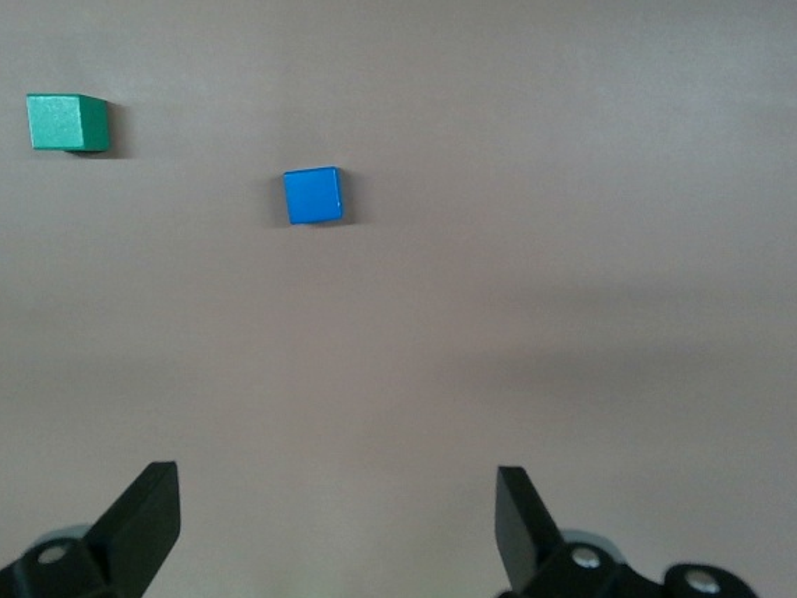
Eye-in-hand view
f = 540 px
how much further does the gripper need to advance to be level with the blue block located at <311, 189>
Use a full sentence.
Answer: The blue block located at <311, 189> lies ahead of the gripper tips, along the gripper axis, by 36.1 cm.
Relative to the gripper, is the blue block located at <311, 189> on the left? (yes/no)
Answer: yes
